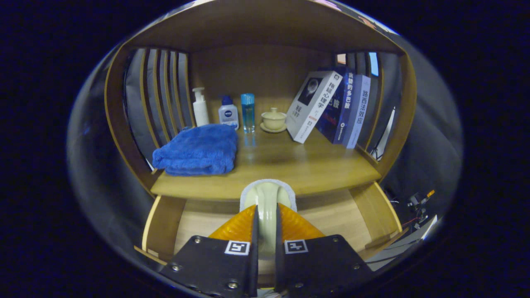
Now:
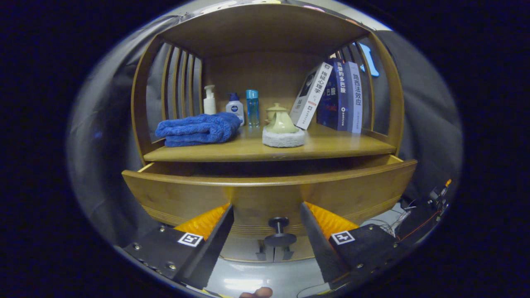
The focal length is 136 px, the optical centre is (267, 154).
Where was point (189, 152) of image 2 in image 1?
[198, 190]
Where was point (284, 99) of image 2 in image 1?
[280, 99]
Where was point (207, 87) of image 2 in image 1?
[195, 90]
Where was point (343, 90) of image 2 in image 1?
[347, 105]
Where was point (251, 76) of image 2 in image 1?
[245, 72]
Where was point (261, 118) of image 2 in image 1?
[256, 123]
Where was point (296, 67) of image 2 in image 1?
[297, 63]
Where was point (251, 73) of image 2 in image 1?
[246, 69]
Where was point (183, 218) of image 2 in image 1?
hidden
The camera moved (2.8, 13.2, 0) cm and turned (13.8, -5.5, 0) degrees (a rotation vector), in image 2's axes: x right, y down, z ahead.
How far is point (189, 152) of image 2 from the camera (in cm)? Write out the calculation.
Match in image 1: (198, 190)
Lens distortion: too large to triangulate
Estimated depth ≈ 20.8 cm
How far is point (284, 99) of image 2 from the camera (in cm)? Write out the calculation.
Match in image 1: (280, 99)
Lens distortion: too large to triangulate
Estimated depth ≈ 48.4 cm
